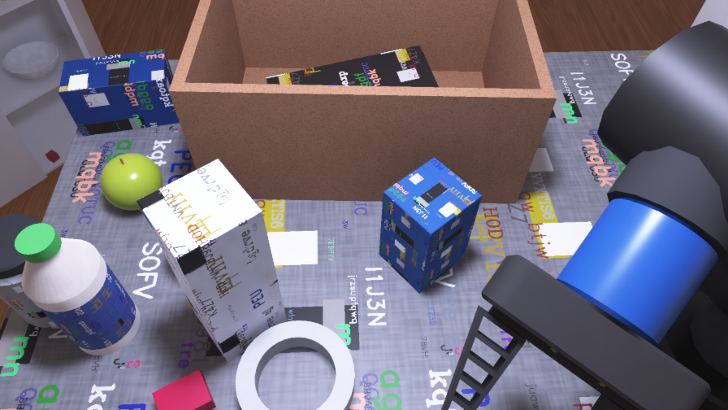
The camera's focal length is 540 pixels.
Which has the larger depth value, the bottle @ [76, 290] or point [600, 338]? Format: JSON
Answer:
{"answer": "bottle @ [76, 290]"}
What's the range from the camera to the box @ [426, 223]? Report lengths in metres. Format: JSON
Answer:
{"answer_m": 0.504}
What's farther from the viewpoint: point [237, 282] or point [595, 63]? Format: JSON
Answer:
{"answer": "point [595, 63]"}
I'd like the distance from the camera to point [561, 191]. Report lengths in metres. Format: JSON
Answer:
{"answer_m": 0.678}
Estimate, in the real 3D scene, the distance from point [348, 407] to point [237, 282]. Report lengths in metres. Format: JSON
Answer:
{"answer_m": 0.167}
